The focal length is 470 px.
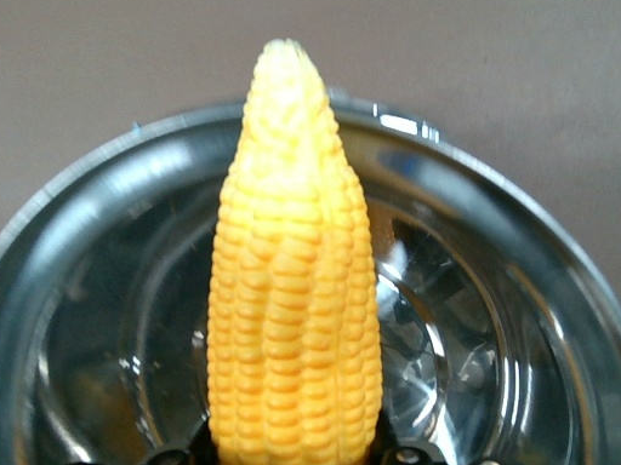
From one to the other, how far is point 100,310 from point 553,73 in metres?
0.255

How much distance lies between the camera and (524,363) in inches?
7.09

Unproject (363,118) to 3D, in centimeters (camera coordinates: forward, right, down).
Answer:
(14.7, 1.7, -3.6)

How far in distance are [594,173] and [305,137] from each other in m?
0.213

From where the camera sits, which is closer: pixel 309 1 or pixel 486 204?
pixel 486 204

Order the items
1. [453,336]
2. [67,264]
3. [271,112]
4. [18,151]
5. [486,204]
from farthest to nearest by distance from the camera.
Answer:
[18,151], [453,336], [67,264], [486,204], [271,112]

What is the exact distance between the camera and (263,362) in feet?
0.375

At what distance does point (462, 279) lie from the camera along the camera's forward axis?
0.188m

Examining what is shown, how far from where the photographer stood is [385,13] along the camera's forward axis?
265mm

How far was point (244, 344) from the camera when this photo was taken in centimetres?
11.4

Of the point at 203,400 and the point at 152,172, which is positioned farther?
the point at 203,400

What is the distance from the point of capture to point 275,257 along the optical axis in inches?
4.29

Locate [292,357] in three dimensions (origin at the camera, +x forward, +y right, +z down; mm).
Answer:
(113, -4, 30)

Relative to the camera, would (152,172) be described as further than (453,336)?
No

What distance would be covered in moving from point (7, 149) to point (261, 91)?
0.271 m

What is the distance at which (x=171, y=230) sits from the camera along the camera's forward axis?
189mm

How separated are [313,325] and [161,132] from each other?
8.2 centimetres

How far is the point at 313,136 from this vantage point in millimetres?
112

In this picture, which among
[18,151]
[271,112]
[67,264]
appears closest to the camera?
[271,112]

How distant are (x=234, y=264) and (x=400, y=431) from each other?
0.502 feet

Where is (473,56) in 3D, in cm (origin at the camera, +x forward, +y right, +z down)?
(25.9, 9.1, -9.8)

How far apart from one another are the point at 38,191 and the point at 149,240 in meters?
0.171

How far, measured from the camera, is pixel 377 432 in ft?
0.430
